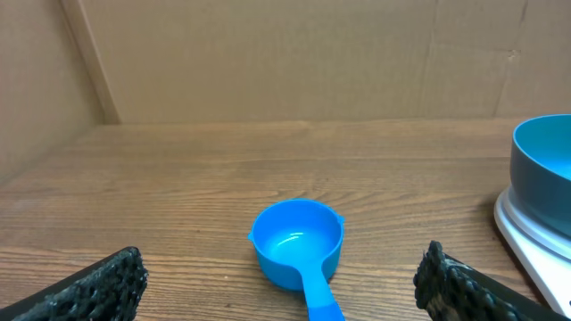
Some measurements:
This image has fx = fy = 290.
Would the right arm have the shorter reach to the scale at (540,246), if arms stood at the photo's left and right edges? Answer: Yes.
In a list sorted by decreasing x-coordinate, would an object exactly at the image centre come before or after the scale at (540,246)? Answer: After.
